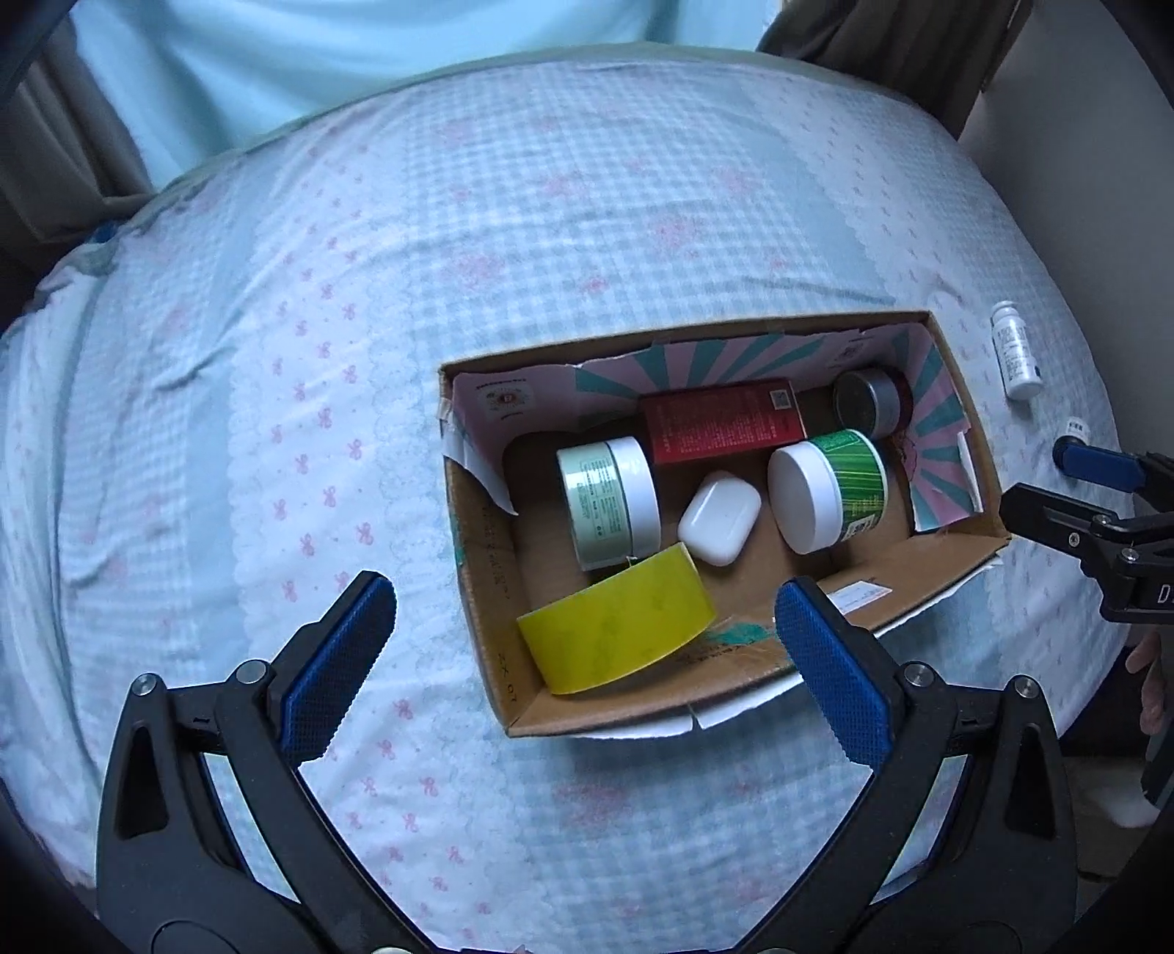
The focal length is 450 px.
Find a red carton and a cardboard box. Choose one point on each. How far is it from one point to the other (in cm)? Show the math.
Red carton: pixel (722, 431), depth ≈ 25.7 cm
Cardboard box: pixel (486, 616), depth ≈ 17.8 cm
Offset in the image plane ≈ 14.6 cm
Depth offset = 25.7 - 17.8 = 7.9 cm
Straight-line distance = √(offset in the image plane² + depth offset²) = √(14.6² + 7.9²) = 16.6 cm
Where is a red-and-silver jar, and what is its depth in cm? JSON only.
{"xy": [873, 402], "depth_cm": 25.6}
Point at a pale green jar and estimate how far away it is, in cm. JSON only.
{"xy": [608, 502], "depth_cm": 21.3}
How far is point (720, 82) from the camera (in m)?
0.42
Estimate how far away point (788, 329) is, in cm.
22.1
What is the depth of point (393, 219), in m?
0.34
